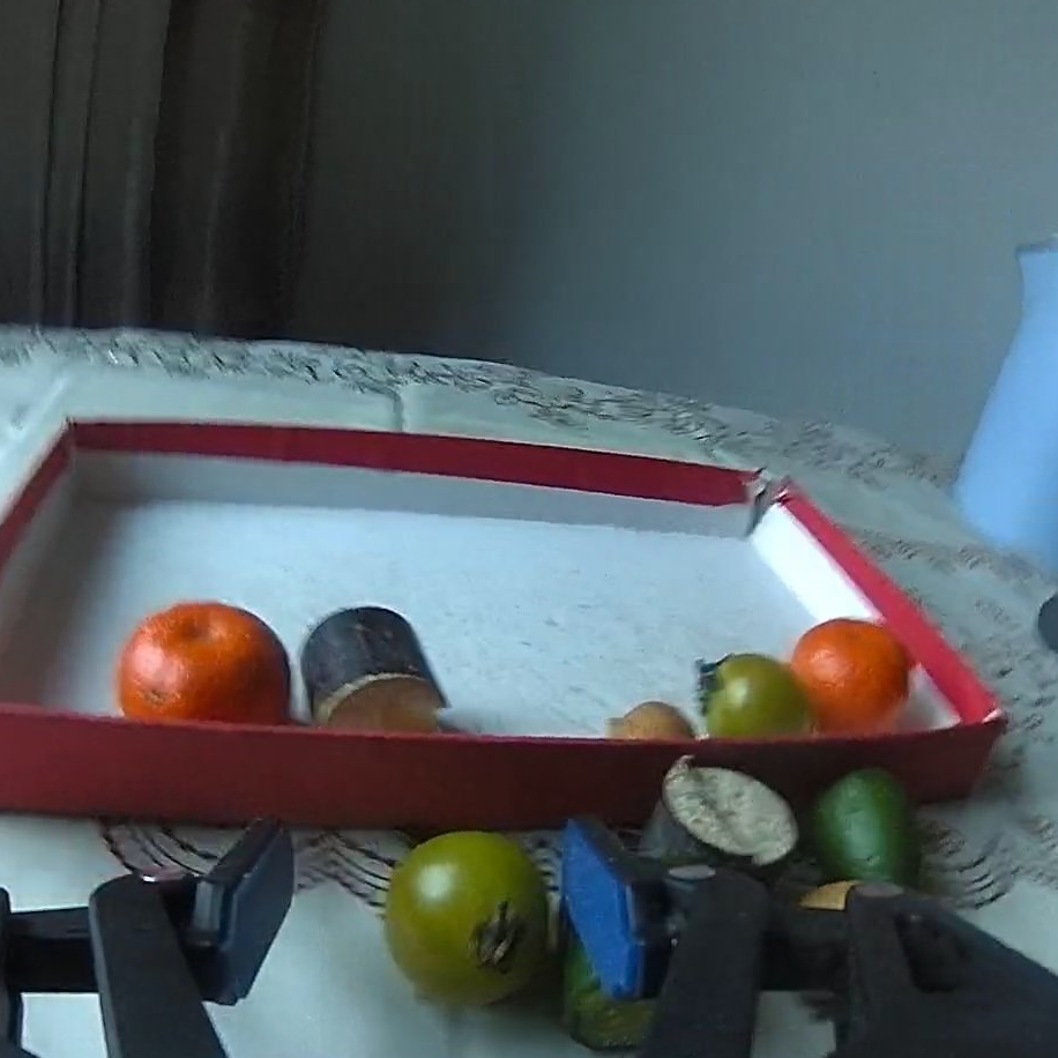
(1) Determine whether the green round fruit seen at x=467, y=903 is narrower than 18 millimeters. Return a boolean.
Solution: false
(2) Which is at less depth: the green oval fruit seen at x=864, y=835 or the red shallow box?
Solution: green oval fruit
